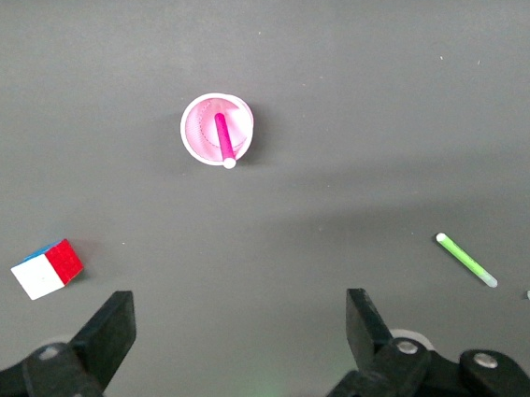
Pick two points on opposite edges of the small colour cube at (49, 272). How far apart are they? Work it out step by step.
True size ≈ 6.6 cm
Edges: (37, 251), (59, 288)
Size in pixels = sqrt((59 - 37)^2 + (288 - 251)^2) = 43 px
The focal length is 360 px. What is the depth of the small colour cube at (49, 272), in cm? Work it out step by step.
Distance from the camera = focal length * true size / size in pixels = 360 * 6.6 / 43 = 55.3 cm
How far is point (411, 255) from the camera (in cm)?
59.0
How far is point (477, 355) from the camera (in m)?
0.099
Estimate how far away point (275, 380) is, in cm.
65.5
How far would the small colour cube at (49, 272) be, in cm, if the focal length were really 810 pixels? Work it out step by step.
Distance from the camera = focal length * true size / size in pixels = 810 * 6.6 / 43 = 124.3 cm
